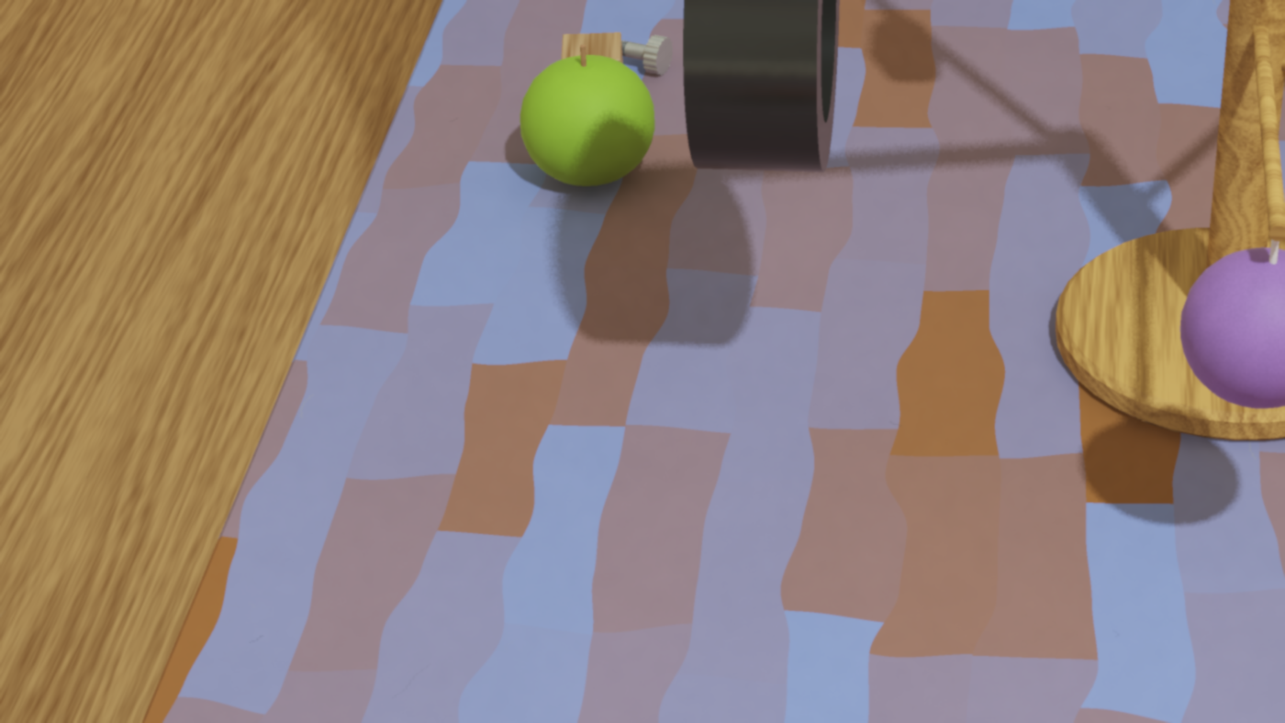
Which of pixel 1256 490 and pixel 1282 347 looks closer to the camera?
pixel 1282 347

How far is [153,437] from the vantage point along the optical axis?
7.466 feet

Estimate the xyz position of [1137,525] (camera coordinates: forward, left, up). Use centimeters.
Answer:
(103.0, -19.0, -6.3)

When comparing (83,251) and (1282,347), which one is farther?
(83,251)

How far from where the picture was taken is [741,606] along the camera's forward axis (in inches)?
39.44

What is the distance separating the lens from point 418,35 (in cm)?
285.0

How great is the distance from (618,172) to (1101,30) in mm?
284

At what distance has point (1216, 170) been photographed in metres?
1.077

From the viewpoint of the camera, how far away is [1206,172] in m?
1.240

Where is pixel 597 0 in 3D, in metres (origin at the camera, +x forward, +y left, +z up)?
(1.410, 0.023, 0.190)

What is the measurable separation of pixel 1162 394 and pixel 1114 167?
20.1 centimetres

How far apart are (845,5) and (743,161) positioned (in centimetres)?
41.6

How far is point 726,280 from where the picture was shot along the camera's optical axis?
3.885 feet

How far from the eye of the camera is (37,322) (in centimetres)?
242.9

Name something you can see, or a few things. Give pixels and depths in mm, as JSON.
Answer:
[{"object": "ball", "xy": [1238, 328], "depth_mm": 919}]

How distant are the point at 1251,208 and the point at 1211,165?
0.173 metres

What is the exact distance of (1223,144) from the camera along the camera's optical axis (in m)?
1.066

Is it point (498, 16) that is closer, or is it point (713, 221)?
point (713, 221)
